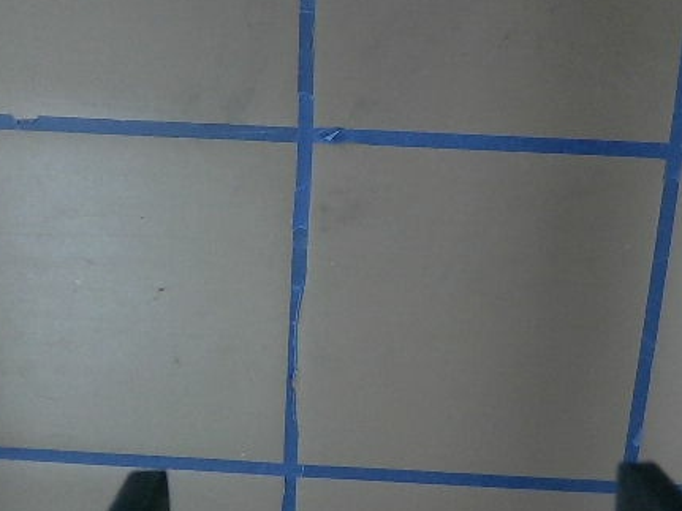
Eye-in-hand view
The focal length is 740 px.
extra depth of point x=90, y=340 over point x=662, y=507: 380 millimetres
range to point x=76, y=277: 498 millimetres
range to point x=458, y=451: 525 millimetres
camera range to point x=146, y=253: 493 millimetres
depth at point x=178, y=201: 483 millimetres
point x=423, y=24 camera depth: 452 millimetres
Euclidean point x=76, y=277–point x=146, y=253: 51 millimetres
